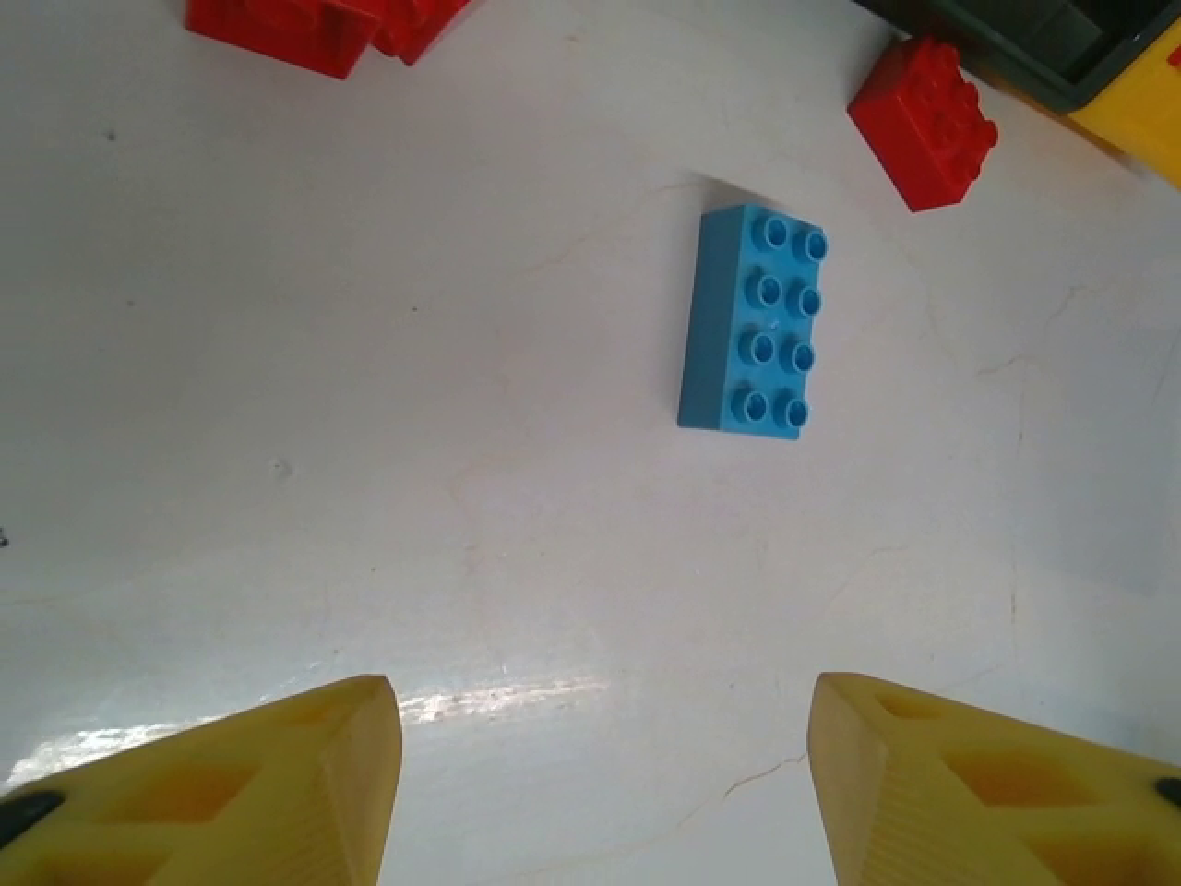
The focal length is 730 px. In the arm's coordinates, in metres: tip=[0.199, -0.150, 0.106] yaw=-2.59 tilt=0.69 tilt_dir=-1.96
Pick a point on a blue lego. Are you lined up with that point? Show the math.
Blue lego: at (751, 318)
Spot straight below the gripper: (384, 570)
Offset right in the image ~ 0.098 m
Offset up in the image ~ 0.062 m
Image right, in the arm's axes = (cos(yaw), sin(yaw)) = (cos(-2.59), sin(-2.59)) = (-0.852, -0.524)
Image up, in the arm's axes = (-sin(yaw), cos(yaw)) = (0.524, -0.852)
Move = offset right * image right + offset up * image up = 0.098 * (-0.852, -0.524) + 0.062 * (0.524, -0.852) = (-0.051, -0.104) m
New position = tip + move = (0.199, -0.150) + (-0.051, -0.104) = (0.148, -0.254) m
Distance to move = sqrt((-0.051)**2 + (-0.104)**2) = 0.116 m
Lined up (within 0.02 m)? 0.116 >= 0.02, so no
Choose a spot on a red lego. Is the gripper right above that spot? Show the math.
Red lego: at (921, 124)
Spot straight below the gripper: (384, 570)
Offset right in the image ~ 0.172 m
Offset up in the image ~ 0.127 m
Image right, in the arm's axes = (cos(yaw), sin(yaw)) = (cos(-2.59), sin(-2.59)) = (-0.852, -0.524)
Image up, in the arm's axes = (-sin(yaw), cos(yaw)) = (0.524, -0.852)
Move = offset right * image right + offset up * image up = 0.172 * (-0.852, -0.524) + 0.127 * (0.524, -0.852) = (-0.080, -0.198) m
New position = tip + move = (0.199, -0.150) + (-0.080, -0.198) = (0.119, -0.348) m
Distance to move = sqrt((-0.080)**2 + (-0.198)**2) = 0.214 m
Lined up (within 0.02 m)? 0.214 >= 0.02, so no
